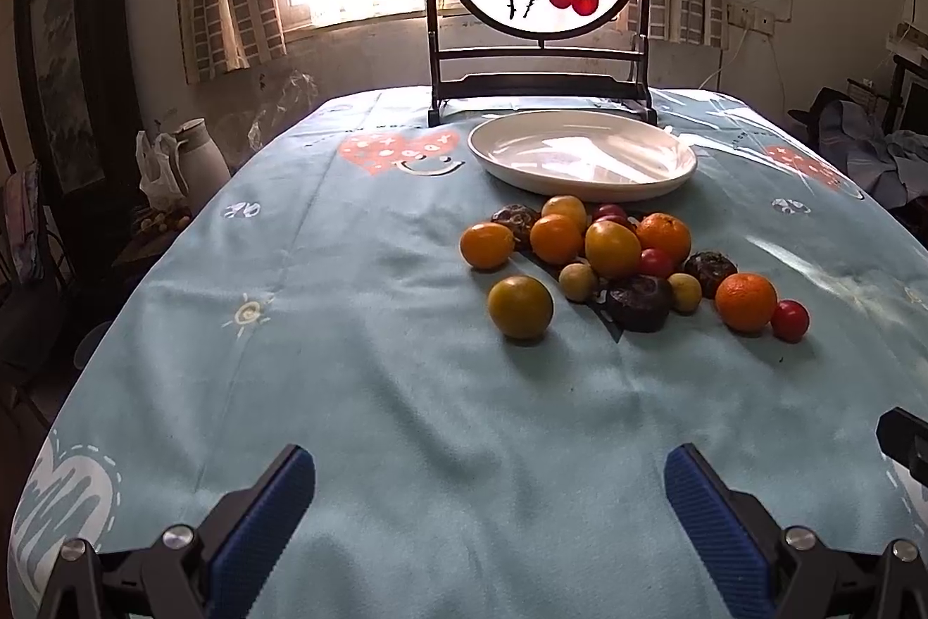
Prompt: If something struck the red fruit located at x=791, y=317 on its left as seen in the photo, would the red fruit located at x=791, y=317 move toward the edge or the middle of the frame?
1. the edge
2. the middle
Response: 1

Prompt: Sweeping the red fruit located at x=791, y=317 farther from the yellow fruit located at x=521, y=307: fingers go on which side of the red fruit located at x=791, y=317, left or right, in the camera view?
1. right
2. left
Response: 2

